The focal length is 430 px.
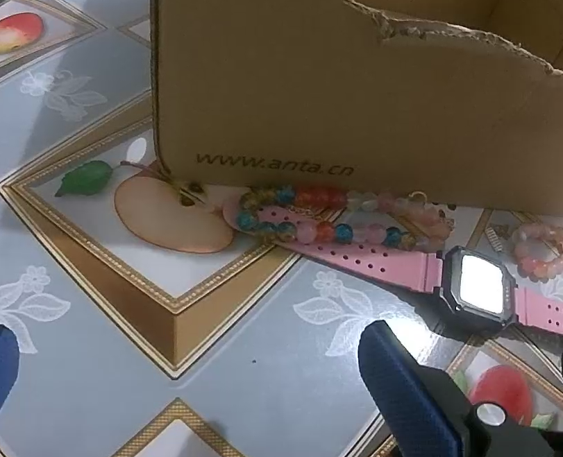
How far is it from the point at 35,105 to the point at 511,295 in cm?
29.0

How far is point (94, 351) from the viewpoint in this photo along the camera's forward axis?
157mm

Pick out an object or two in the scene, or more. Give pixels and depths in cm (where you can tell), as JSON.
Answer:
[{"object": "multicoloured bead bracelet", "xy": [291, 214]}, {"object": "peach bead bracelet", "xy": [541, 249]}, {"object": "pink-strapped watch", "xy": [465, 280], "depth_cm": 20.0}, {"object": "open cardboard box", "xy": [389, 117], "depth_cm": 17.4}, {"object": "fruit-patterned table", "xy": [76, 256], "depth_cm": 17.6}]

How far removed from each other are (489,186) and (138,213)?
19.5 cm

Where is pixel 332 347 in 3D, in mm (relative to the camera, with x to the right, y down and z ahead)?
(24, 52, 184)

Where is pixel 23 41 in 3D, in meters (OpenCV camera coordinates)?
(-0.179, -0.136, 0.242)

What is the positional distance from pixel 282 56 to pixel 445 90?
0.229 ft

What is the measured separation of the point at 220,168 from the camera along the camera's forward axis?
0.658 feet

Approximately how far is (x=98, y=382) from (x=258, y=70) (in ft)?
0.450

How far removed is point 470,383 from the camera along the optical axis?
18.9 centimetres

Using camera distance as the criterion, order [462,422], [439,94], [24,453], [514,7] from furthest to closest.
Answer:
1. [514,7]
2. [439,94]
3. [24,453]
4. [462,422]

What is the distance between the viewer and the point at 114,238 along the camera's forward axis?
0.186 m

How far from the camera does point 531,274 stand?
23.0 centimetres

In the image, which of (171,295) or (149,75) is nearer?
(171,295)

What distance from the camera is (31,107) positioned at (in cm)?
21.3

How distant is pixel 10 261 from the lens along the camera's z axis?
166 millimetres

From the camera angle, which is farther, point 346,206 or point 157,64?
point 346,206

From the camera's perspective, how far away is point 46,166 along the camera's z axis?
0.196 meters
